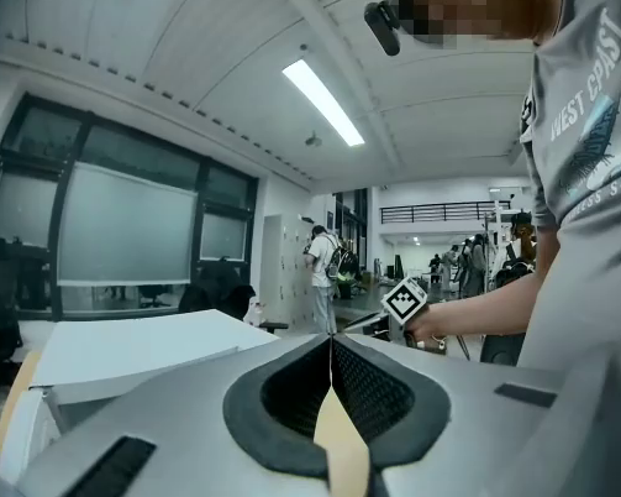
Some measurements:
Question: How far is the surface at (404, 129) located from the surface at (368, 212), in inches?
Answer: approx. 139.2in

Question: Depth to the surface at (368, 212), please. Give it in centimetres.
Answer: approx. 544.1cm

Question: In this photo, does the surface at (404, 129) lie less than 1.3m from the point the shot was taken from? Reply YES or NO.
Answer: NO

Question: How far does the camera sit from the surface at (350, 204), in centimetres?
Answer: approx. 521.2cm

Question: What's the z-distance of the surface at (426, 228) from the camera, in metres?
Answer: approx. 4.972m

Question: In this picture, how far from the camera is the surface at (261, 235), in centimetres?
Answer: approx. 299.8cm

